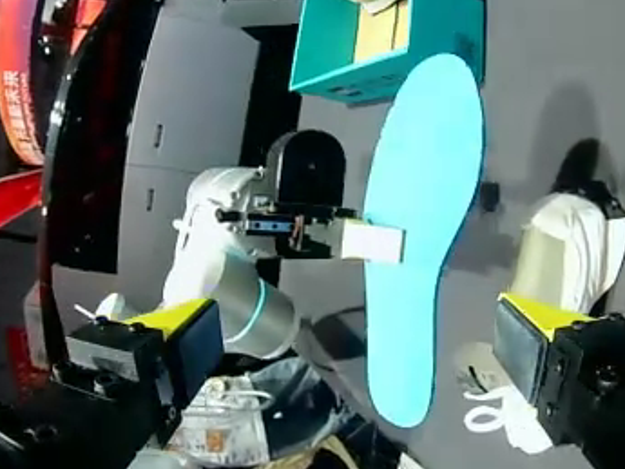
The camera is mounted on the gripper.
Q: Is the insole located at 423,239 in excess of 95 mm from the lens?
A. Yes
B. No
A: A.
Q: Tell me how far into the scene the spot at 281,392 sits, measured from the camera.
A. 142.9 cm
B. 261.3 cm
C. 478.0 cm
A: A.
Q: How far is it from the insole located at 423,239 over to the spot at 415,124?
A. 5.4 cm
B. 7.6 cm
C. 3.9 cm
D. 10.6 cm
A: B.
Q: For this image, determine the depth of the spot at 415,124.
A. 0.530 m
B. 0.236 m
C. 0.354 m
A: B.
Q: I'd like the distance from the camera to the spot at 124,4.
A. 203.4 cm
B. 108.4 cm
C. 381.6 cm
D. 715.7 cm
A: A.
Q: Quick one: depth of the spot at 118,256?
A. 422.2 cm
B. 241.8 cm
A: B.
